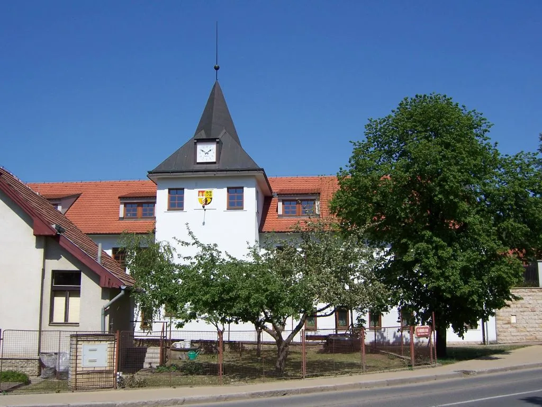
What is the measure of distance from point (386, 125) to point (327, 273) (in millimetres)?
9455

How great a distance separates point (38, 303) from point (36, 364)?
1.93m

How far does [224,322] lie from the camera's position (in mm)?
16719

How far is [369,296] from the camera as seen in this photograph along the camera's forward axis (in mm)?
17406

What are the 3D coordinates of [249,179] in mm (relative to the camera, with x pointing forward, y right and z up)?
(29656, -1182, 1296)

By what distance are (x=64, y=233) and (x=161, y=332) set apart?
4945 millimetres

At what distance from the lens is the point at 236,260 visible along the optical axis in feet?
57.5

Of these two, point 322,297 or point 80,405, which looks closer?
point 80,405

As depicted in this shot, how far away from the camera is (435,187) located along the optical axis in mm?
21438

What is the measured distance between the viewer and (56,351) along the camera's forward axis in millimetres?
17938

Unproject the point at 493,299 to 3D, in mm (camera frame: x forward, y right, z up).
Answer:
(22766, 9192, -3968)

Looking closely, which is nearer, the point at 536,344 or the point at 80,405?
the point at 80,405

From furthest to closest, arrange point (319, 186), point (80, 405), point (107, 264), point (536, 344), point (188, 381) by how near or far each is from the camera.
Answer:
point (319, 186), point (536, 344), point (107, 264), point (188, 381), point (80, 405)

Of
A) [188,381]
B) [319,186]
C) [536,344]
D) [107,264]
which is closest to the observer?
[188,381]

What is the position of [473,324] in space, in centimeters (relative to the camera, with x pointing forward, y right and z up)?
(2283, 841, -501)

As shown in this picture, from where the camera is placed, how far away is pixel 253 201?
1156 inches

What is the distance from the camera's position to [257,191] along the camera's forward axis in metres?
31.0

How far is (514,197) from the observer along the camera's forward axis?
21891 millimetres

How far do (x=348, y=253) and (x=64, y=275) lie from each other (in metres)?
9.60

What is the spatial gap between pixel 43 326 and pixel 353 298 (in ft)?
33.5

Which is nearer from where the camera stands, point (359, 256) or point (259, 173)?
point (359, 256)

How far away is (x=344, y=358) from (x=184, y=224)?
13.9m

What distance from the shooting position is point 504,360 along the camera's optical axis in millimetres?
21266
